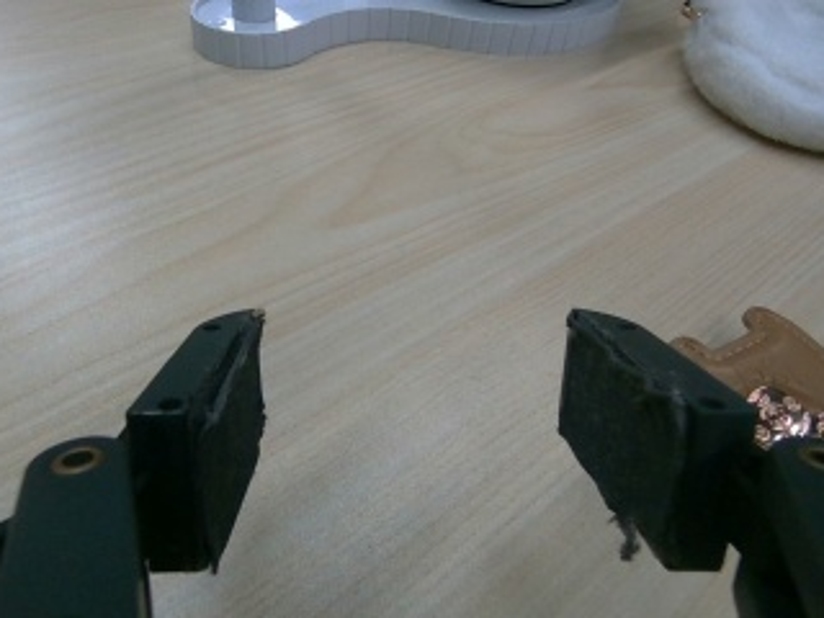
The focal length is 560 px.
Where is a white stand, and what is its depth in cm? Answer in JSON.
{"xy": [253, 32], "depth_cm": 24.3}
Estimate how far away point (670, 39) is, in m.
0.304
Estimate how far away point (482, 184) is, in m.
0.203
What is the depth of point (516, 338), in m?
0.155
